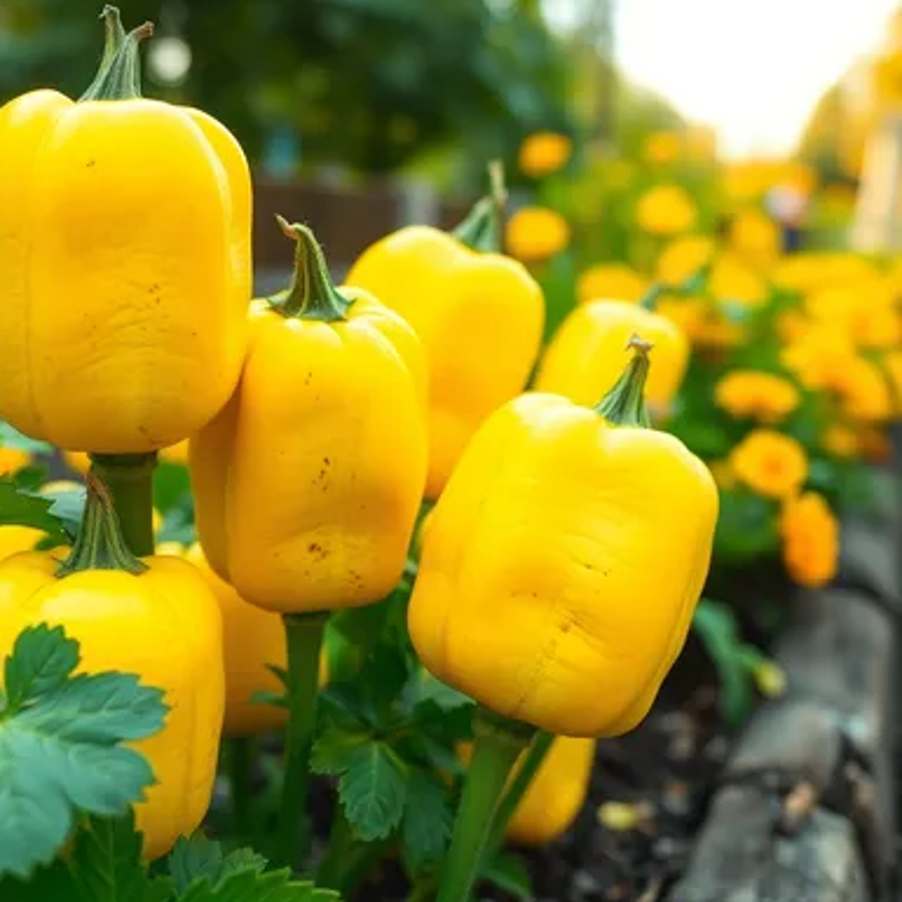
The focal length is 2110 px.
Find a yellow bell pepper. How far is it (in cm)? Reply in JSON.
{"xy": [108, 265], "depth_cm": 55.2}
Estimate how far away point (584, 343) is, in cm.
69.8
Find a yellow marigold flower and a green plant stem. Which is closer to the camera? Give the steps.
Yellow marigold flower: at (809, 540), depth ≈ 120.0 cm
Green plant stem: at (298, 729), depth ≈ 62.9 cm
Comparison: 62.9 < 120.0
Closer to the camera: green plant stem
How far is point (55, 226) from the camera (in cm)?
54.9
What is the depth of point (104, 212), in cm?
54.8
